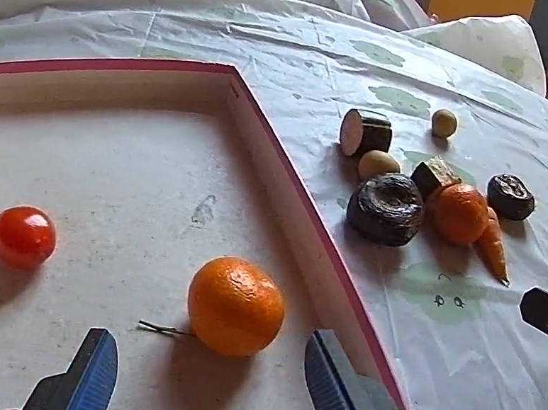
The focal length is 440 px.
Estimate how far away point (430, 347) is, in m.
0.201
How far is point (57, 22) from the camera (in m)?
0.351
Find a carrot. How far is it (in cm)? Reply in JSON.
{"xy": [489, 243], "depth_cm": 25.1}
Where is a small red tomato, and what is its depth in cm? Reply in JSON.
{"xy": [20, 234], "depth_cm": 17.4}
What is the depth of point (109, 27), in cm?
35.5
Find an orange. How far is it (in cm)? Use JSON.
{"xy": [237, 310], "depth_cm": 15.9}
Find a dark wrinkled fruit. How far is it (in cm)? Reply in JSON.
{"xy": [509, 195], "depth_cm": 28.0}
